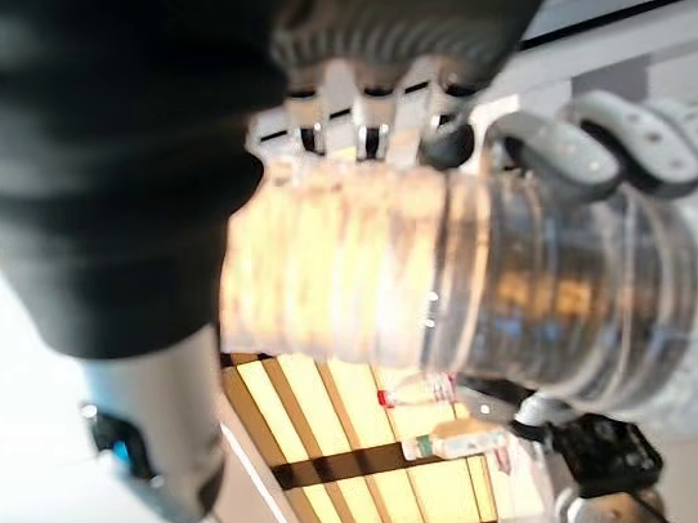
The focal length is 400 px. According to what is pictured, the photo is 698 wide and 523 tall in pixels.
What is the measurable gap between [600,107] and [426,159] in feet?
0.19

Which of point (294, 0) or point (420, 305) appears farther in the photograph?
point (420, 305)

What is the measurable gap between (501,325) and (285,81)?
0.07m

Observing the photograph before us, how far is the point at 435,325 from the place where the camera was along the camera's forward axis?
0.347 ft

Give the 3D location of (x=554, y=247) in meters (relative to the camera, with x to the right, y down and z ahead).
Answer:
(0.049, -0.003, 0.102)

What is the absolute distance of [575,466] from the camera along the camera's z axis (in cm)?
21.0

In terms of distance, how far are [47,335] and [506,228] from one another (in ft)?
0.33

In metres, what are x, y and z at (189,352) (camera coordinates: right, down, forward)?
(-0.030, 0.017, 0.073)

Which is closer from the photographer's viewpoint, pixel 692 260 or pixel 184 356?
pixel 184 356

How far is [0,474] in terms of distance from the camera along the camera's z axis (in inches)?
34.12

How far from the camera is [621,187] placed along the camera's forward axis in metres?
0.11

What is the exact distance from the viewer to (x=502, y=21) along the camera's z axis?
8.7 centimetres

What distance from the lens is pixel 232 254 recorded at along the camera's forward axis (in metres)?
0.10

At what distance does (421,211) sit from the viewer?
10.7cm

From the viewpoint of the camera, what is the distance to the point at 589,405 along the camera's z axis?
0.11m

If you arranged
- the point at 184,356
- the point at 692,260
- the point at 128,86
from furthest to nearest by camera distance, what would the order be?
the point at 692,260, the point at 184,356, the point at 128,86

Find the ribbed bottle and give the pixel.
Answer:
(437,282)

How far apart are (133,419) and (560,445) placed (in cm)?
22.0
